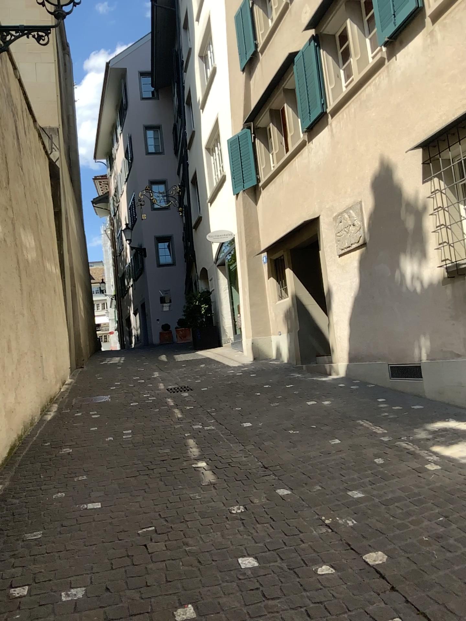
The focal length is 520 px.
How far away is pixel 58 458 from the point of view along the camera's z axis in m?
4.56

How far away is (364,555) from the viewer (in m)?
2.74

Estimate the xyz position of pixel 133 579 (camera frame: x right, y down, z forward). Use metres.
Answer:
(-0.51, 1.37, 2.61)

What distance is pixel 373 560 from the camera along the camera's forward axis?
2686mm

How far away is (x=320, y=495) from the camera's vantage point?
3.55 meters

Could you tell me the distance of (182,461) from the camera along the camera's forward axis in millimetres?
4387

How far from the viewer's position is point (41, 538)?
10.2 ft

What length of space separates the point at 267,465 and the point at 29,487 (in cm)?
184

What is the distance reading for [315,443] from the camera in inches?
183

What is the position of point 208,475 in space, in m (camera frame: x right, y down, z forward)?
(-0.20, 1.30, 4.03)

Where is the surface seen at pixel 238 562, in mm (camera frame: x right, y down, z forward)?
(21, 1335, 2721)

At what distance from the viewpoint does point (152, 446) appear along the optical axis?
4.82 m

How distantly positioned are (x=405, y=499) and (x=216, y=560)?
4.45ft

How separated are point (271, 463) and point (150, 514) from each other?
1.22 m

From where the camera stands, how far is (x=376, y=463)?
4047mm
